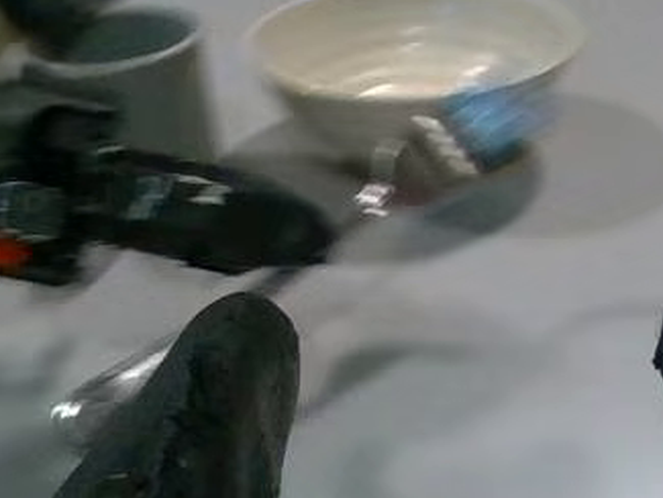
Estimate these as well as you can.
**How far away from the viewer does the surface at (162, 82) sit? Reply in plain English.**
In this image, the depth of the surface at (162, 82) is roughly 36.7 centimeters.

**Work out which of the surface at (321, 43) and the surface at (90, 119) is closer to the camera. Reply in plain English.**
In the comparison between the surface at (321, 43) and the surface at (90, 119), the closer to the camera is the surface at (90, 119).

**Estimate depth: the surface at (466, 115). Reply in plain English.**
In camera coordinates, the surface at (466, 115) has a depth of 28.5 centimeters.

